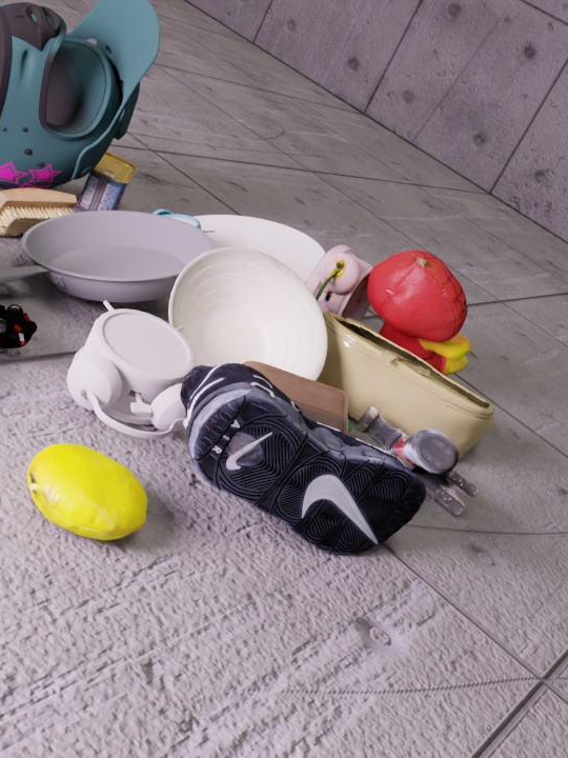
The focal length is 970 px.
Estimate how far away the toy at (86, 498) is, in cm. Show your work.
Edges: (26, 469), (145, 520)
Actual span parallel to the image plane ≈ 9.5 cm
Span in the image = √((145 - 26)² + (520 - 469)²) = 129 px
Depth = focal length · actual span / span in the image = 970 · 9.5 / 129 = 71.4 cm
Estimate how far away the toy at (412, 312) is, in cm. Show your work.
Edges: (430, 253), (431, 366)
Actual span parallel to the image plane ≈ 14.0 cm
Span in the image = √((431 - 430)² + (366 - 253)²) = 113 px
Depth = focal length · actual span / span in the image = 970 · 14.0 / 113 = 120.2 cm
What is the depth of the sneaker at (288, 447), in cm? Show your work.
Edges: (183, 380), (408, 522)
Actual span parallel to the image plane ≈ 23.1 cm
Span in the image = √((408 - 183)² + (522 - 380)²) = 266 px
Depth = focal length · actual span / span in the image = 970 · 23.1 / 266 = 84.2 cm
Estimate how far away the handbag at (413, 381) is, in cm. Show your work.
Edges: (324, 319), (493, 421)
Actual span parallel to the image plane ≈ 22.8 cm
Span in the image = √((493 - 324)² + (421 - 319)²) = 197 px
Depth = focal length · actual span / span in the image = 970 · 22.8 / 197 = 112.3 cm
